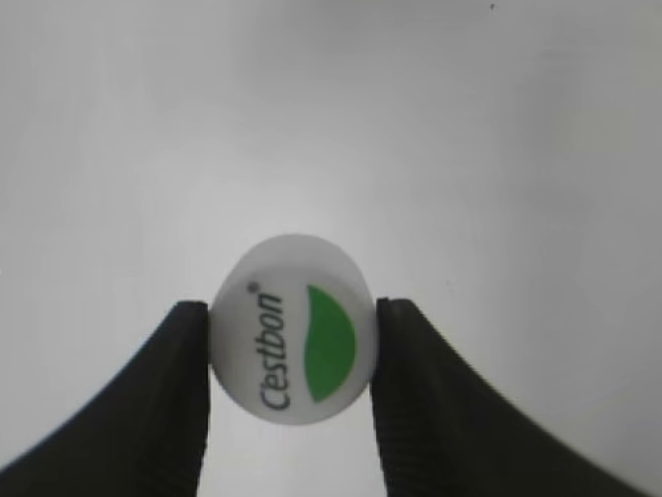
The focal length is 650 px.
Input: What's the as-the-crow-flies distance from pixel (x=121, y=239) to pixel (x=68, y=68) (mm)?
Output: 64
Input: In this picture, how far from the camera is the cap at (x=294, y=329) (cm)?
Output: 11.9
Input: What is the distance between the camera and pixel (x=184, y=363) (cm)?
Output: 9.4
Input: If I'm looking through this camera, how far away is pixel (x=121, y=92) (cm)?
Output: 22.4
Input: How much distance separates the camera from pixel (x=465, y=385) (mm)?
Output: 89
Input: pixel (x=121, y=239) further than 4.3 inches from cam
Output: Yes.
